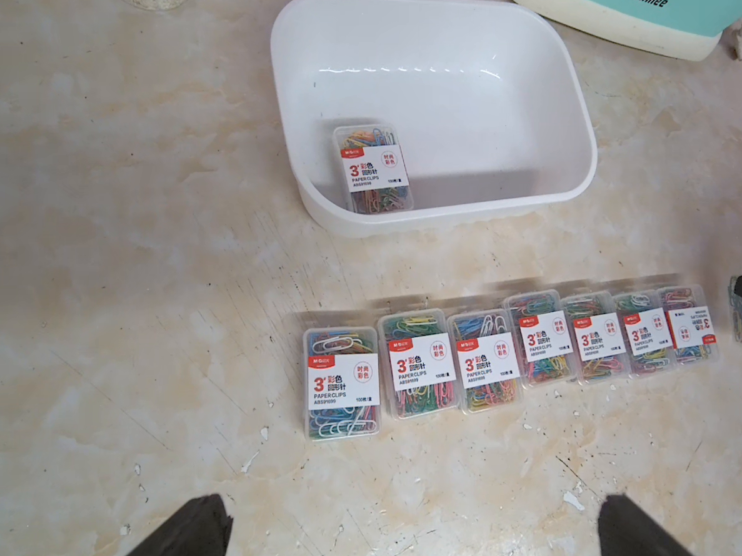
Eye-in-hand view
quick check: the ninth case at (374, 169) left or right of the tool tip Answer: left
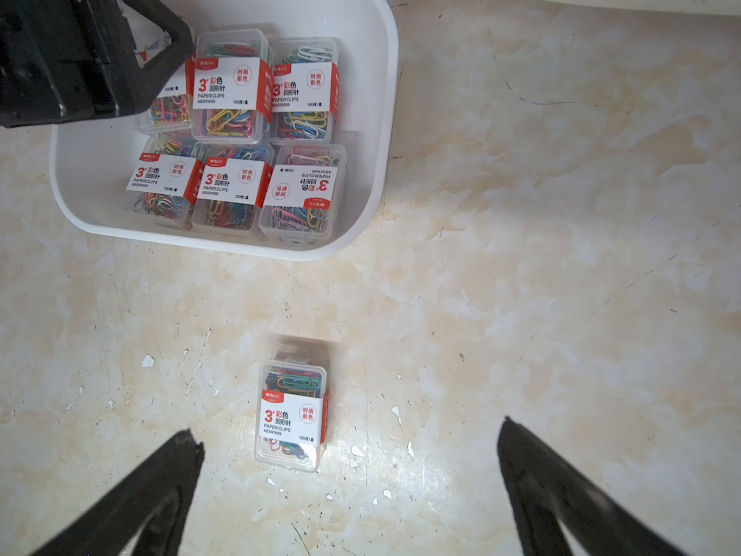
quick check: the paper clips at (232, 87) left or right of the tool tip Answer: left
